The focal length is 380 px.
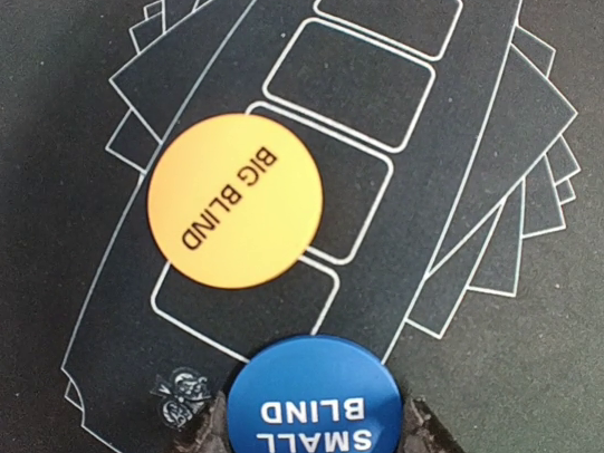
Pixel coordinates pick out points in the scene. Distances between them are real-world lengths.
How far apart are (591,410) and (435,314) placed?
0.232 ft

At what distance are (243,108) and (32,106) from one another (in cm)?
8.6

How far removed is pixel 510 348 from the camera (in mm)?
94

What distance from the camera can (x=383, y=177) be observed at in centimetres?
10.3

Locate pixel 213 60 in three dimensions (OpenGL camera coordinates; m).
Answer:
(-0.028, 0.053, -0.110)

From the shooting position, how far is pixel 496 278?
0.320 ft

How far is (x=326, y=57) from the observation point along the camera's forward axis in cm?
10.9

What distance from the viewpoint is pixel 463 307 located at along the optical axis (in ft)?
0.32

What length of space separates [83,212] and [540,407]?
0.16 meters

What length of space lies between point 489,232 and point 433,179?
0.075ft

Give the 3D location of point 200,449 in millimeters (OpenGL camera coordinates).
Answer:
(-22, -47, -68)

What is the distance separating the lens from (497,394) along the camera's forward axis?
9.3 cm

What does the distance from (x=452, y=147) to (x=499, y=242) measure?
0.102ft

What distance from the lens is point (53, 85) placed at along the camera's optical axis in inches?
4.47

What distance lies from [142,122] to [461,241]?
0.10 meters

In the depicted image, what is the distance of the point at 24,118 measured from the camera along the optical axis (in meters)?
0.11

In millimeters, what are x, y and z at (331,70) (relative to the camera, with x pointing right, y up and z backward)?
(9, 48, -108)

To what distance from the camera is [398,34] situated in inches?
4.29
